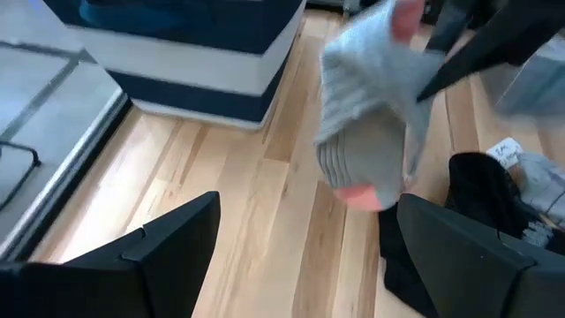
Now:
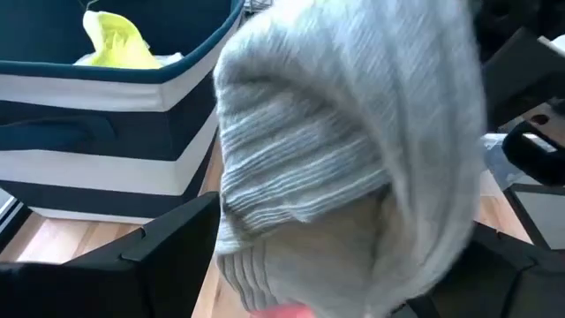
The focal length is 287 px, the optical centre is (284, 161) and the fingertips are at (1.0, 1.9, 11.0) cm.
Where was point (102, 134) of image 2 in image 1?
[201, 20]
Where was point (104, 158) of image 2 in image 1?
[197, 48]
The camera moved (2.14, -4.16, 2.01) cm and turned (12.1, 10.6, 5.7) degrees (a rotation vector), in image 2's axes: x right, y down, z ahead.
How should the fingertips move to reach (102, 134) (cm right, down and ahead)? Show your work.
In image 1: (201, 20)
Lens distortion: small
Corrected for the turn = (201, 20) rotated by (-12.1, -10.6, -5.7) degrees = (137, 93)
Shift in y = 93 - 134 = -41 px
Pixels from centre = 93 - 161 = -68 px
Depth = (focal length × move down - pixels from centre × move ahead) / shift = (287 × (-4.16) - (-68) × 2.01) / (-41) = (-1193.92 - (-136.68)) / (-41) = -1057.24 / (-41) = 25.8 cm
Right of the camera ≈ -16.5 cm
Down from the camera ≈ -2.4 cm
From the fingertips = (right, down, depth) - fingertips = (-16.5, -2.4, 25.8) - (1.0, 1.9, 11.0) = (-17.5, -4.3, 14.8) cm
Is that point where the fingertips would close? no
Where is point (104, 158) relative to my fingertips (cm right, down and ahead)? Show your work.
In image 1: (197, 48)
Lens distortion: small
Corrected for the turn = (197, 48) rotated by (-12.1, -10.6, -5.7) degrees = (133, 119)
Shift in y = 119 - 158 = -39 px
Pixels from centre = 119 - 161 = -42 px
Depth = (focal length × move down - pixels from centre × move ahead) / shift = (287 × (-4.16) - (-42) × 2.01) / (-39) = (-1193.92 - (-84.42)) / (-39) = -1109.5 / (-39) = 28.4 cm
Right of the camera ≈ -18.0 cm
Down from the camera ≈ -0.3 cm
From the fingertips = (right, down, depth) - fingertips = (-18.0, -0.3, 28.4) - (1.0, 1.9, 11.0) = (-19.0, -2.2, 17.4) cm
Is that point where the fingertips would close? no
